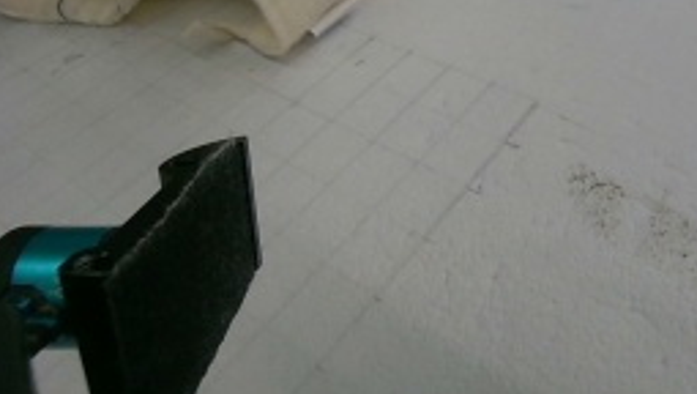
How much distance separates the camera from the spot at (x=192, y=20)? Use m.
~0.276 m

Is it more than 0.1 m from the camera to the spot at (x=45, y=45)?
Yes

In the actual world, the spot at (x=550, y=53) is how far from the spot at (x=192, y=20)? Use m.
~0.161 m

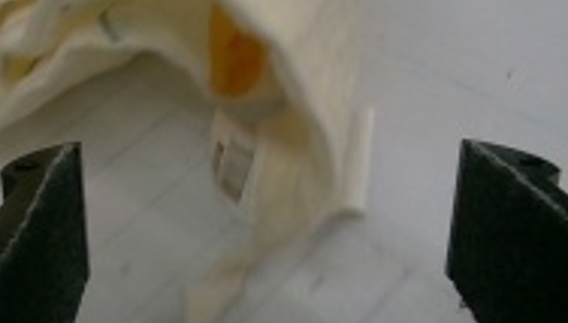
How much distance separates the camera from the spot at (x=1, y=158)? Use m.
~0.174 m

Is it more than 0.034 m from the camera to the spot at (x=40, y=203)?
Yes

In the actual world, the spot at (x=433, y=131) is how far from the spot at (x=134, y=203)? Use m.
~0.081 m

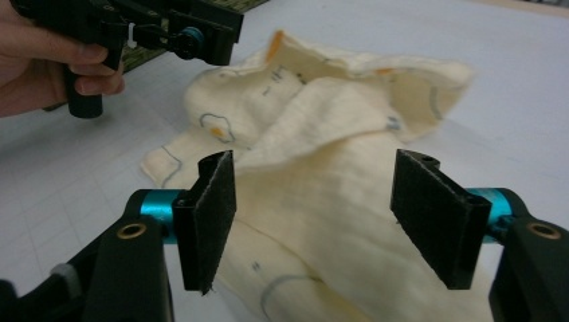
How much distance separates the camera from the spot at (x=435, y=180)? Use m.
~0.076 m

Is it more than 0.1 m from the camera to the spot at (x=67, y=205)?
Yes

In the actual world, the spot at (x=435, y=180) is how far from the spot at (x=130, y=187)? Use m.
~0.198 m

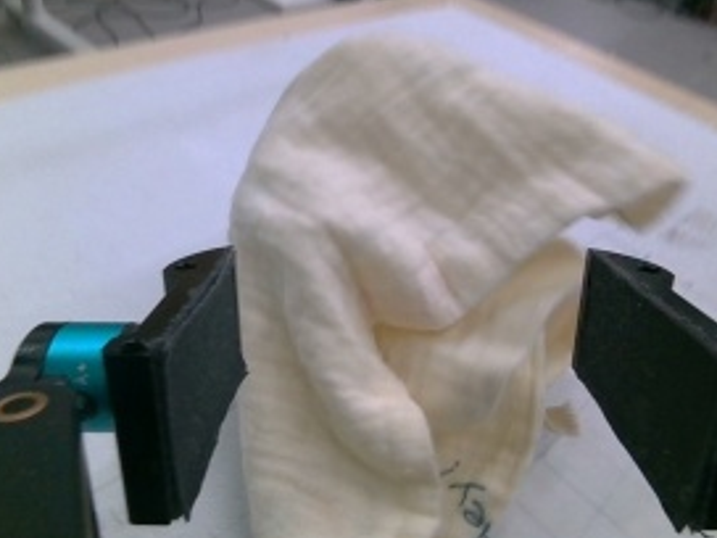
How much distance separates the camera from the spot at (x=225, y=130)? Use m.
~0.316 m

Is it more than 0.3 m from the camera to the spot at (x=499, y=470)?
No

In the actual world, the spot at (x=19, y=77) is how far from the spot at (x=433, y=294)? Use m.
~0.298 m

